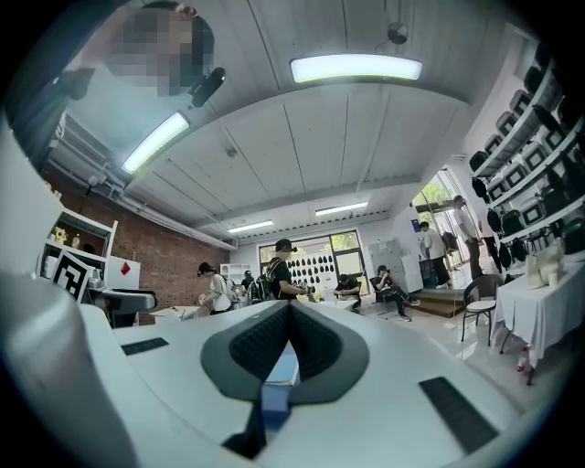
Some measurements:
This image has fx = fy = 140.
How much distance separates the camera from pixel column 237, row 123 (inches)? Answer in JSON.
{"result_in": 52.1}
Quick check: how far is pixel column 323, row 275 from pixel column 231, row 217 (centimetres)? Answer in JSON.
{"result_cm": 322.8}
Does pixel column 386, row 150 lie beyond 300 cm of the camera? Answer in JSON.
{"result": false}
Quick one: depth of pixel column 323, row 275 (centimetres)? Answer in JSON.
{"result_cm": 426.8}
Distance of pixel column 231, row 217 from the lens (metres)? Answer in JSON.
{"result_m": 3.052}
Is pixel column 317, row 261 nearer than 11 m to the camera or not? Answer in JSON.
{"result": true}
